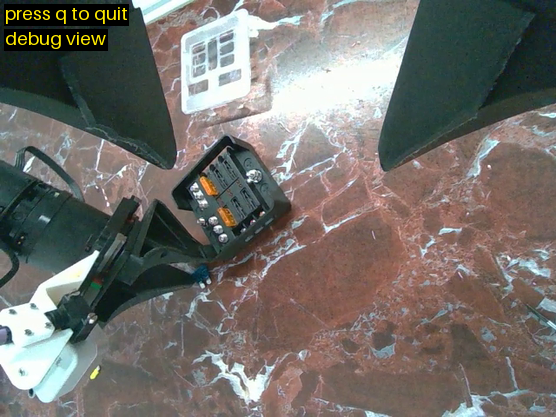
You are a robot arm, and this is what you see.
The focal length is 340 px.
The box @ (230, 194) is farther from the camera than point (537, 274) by 9.1 cm.
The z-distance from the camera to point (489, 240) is 22.9 cm.
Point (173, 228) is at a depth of 32.0 cm.
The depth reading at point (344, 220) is 27.9 cm.
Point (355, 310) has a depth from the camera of 27.0 cm.
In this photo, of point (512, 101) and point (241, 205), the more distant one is point (241, 205).
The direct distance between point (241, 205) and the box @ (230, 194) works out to 1.5 cm.
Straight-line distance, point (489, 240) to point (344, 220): 10.3 cm.
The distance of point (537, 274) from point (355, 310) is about 12.4 cm.
